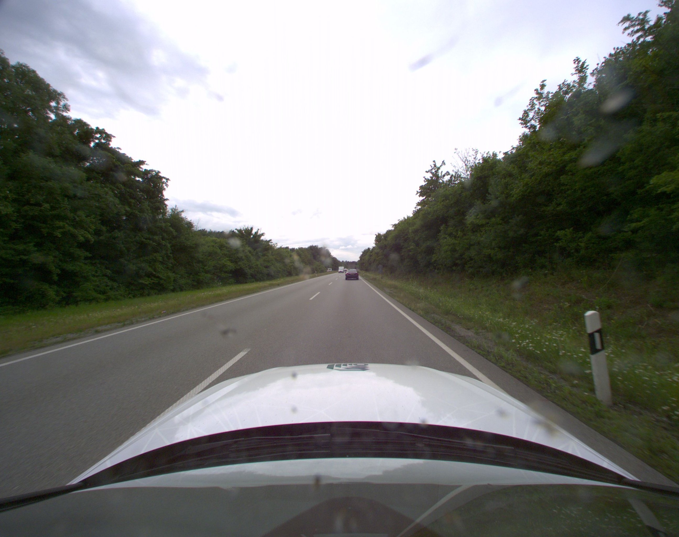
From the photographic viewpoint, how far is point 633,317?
577 cm

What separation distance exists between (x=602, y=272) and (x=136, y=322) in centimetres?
1440

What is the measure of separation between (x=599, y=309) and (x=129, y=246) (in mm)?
26395

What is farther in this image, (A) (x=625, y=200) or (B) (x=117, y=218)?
(B) (x=117, y=218)

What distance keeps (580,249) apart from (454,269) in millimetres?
9156

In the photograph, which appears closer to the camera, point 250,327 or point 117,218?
point 250,327

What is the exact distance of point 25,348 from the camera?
5097 millimetres

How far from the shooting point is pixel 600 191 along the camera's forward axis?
8.83 meters

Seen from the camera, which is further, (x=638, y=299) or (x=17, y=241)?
(x=17, y=241)

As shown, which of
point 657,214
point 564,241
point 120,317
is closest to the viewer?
point 657,214

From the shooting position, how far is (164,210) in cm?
2350

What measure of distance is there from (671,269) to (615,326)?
2.36 meters

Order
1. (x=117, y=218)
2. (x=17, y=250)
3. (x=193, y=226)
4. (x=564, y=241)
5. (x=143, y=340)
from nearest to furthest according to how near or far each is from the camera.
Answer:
1. (x=143, y=340)
2. (x=564, y=241)
3. (x=17, y=250)
4. (x=117, y=218)
5. (x=193, y=226)

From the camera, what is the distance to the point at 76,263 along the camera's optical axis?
15294mm

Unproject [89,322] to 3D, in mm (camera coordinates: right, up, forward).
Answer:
(-7577, -1634, 7567)

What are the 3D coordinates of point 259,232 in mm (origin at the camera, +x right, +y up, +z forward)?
(-18768, 7636, 56640)

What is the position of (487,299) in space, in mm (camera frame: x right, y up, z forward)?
(6143, -1369, 10933)

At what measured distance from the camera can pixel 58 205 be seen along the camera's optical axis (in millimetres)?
14020

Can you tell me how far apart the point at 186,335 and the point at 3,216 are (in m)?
14.0

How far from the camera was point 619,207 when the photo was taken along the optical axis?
7909mm

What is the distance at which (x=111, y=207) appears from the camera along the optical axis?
19.3 metres

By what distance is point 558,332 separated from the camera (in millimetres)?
5563

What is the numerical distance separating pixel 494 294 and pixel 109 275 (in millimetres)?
24162
